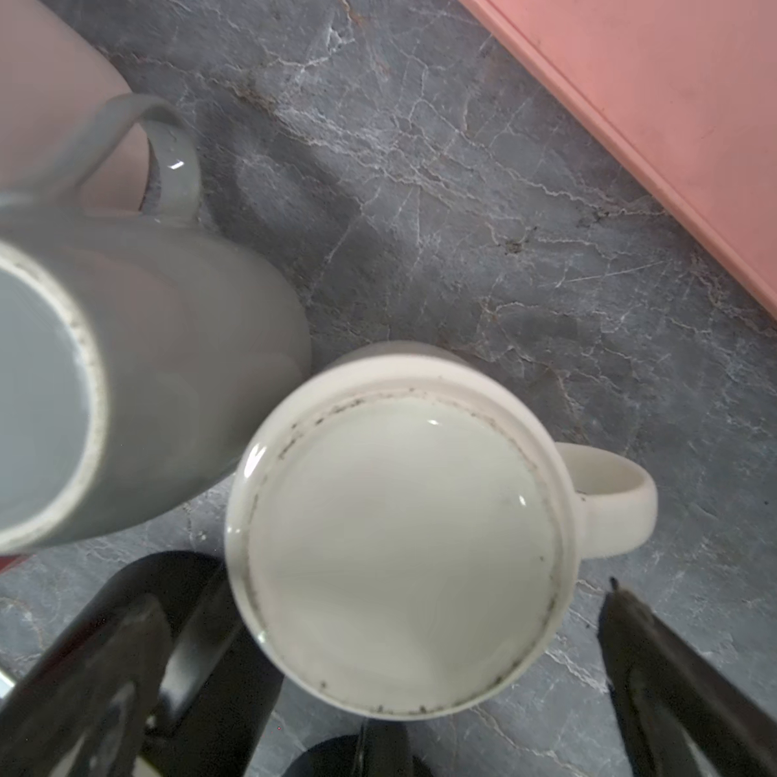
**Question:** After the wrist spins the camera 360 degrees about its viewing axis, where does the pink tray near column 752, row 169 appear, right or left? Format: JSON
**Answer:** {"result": "right"}

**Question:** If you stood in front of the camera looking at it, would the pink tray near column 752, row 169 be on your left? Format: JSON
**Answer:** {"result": "yes"}

